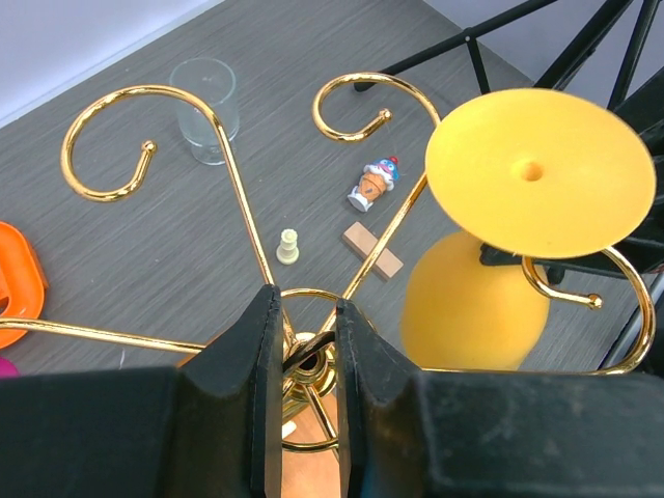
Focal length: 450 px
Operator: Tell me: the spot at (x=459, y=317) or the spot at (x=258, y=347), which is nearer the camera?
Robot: spot at (x=258, y=347)
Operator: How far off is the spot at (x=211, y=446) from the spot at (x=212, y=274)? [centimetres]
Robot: 46.4
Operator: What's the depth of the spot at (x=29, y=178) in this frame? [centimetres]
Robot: 51.2
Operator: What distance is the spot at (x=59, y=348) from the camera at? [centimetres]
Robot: 44.3
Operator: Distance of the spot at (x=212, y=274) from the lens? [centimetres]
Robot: 49.6
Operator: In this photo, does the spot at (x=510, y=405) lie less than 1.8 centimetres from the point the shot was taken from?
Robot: no
